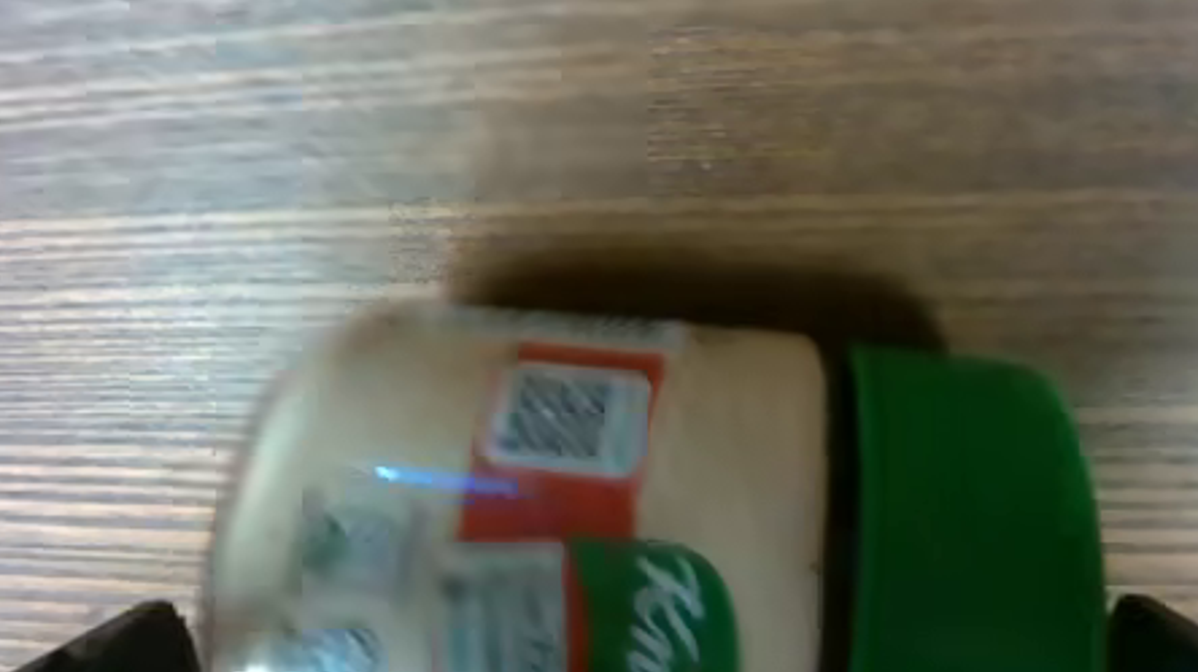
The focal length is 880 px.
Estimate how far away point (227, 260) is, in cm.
13.2
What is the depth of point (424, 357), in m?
0.094
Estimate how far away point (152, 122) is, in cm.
12.0
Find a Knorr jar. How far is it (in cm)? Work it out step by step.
Position in the image: (648, 568)
Endpoints: (211, 565), (1096, 565)
Size in the image = 1096 - 211 = 885 px
True size: about 8.7 cm
Distance = focal length * true size / size in the image = 880 * 8.7 / 885 = 8.7 cm
